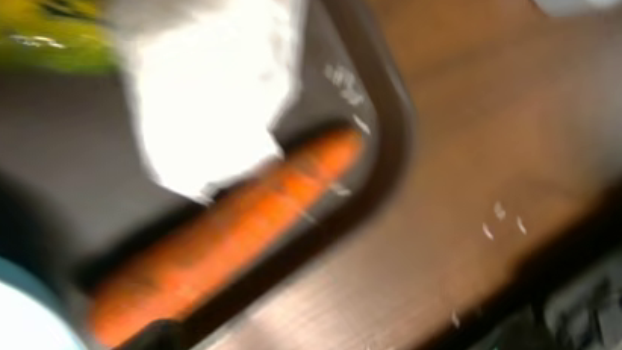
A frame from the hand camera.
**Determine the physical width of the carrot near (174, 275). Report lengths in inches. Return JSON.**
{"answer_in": 1.1}

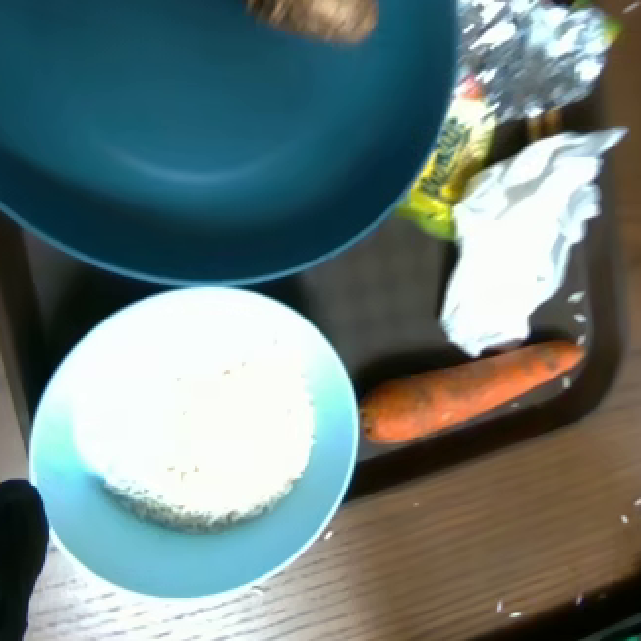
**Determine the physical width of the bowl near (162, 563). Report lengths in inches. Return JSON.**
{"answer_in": 4.8}

